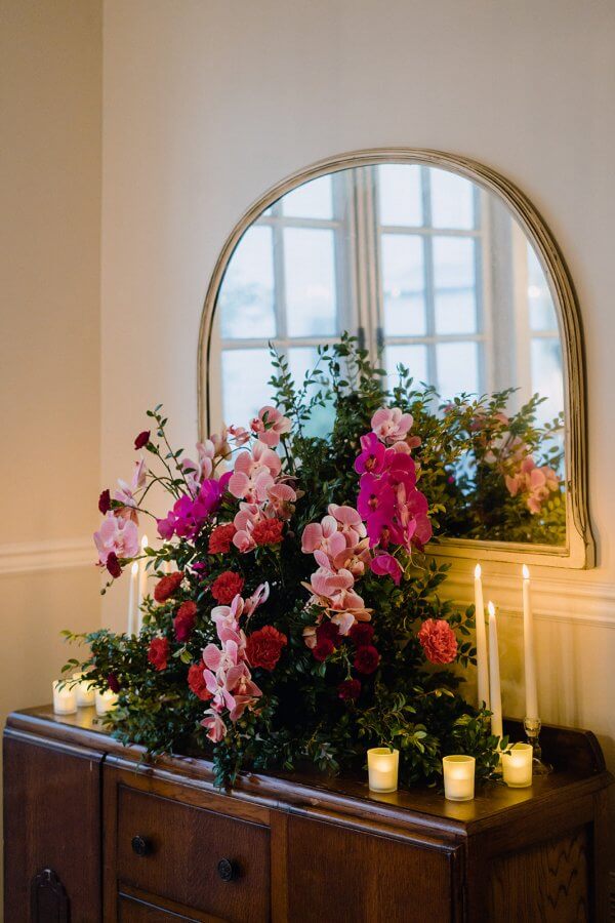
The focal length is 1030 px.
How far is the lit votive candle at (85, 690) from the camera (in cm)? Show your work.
Edges: (80, 673), (84, 708)
Real size ~ 7.8 cm
Apparent size = sqrt((84 - 80)**2 + (708 - 673)**2) = 35 px
Distance from the camera = focal length * real size / apparent size = 1030 * 7.8 / 35 = 229.5 cm
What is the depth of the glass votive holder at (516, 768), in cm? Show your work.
Edges: (517, 743), (517, 788)
Real size ~ 7.4 cm
Apparent size = 788 - 743 = 45 px
Distance from the camera = focal length * real size / apparent size = 1030 * 7.4 / 45 = 169.4 cm
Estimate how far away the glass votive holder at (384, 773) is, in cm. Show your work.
Edges: (382, 747), (382, 793)
Real size ~ 7.4 cm
Apparent size = 793 - 747 = 46 px
Distance from the camera = focal length * real size / apparent size = 1030 * 7.4 / 46 = 165.7 cm
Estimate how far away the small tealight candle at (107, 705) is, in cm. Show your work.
Edges: (105, 691), (105, 715)
Real size ~ 5.3 cm
Apparent size = 715 - 691 = 24 px
Distance from the camera = focal length * real size / apparent size = 1030 * 5.3 / 24 = 227.5 cm
